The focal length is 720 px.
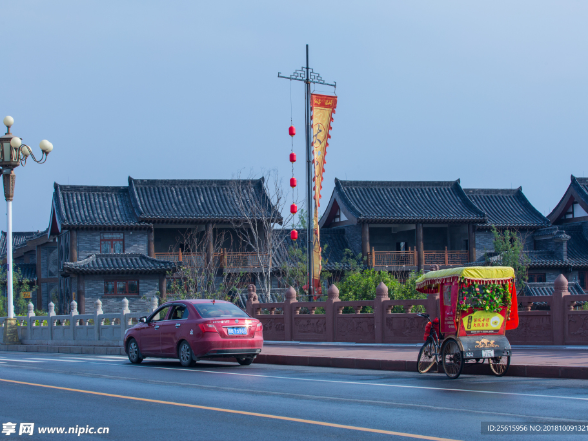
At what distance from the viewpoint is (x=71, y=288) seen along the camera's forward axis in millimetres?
41421

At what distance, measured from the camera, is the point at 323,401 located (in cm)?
975

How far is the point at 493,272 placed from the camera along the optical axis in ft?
41.6

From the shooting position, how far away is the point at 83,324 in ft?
85.2

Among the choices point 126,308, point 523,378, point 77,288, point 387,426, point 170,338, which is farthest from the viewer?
point 77,288

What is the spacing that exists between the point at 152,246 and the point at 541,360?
1237 inches

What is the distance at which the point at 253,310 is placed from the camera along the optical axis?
24.9m

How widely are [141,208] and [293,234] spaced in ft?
62.0

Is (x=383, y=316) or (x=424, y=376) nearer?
(x=424, y=376)

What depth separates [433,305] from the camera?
61.7ft

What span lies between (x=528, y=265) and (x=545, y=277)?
4.12 m

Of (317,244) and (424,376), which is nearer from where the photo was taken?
(424,376)

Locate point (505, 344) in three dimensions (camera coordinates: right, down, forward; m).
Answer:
(3.69, 2.17, 12.49)

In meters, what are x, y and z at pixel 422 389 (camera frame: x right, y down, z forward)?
(1.99, 2.61, 11.06)

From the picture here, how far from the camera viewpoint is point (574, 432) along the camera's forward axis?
721cm

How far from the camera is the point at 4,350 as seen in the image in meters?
28.2

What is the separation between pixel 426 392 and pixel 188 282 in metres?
27.4

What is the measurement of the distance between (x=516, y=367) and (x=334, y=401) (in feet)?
15.7

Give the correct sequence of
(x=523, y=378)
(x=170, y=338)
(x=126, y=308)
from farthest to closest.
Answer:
(x=126, y=308)
(x=170, y=338)
(x=523, y=378)

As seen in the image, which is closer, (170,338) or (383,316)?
(170,338)

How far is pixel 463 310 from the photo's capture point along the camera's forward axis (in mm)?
12478

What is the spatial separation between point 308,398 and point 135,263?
1262 inches

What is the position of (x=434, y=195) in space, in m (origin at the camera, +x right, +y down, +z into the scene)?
(9.35, -1.67, 47.51)
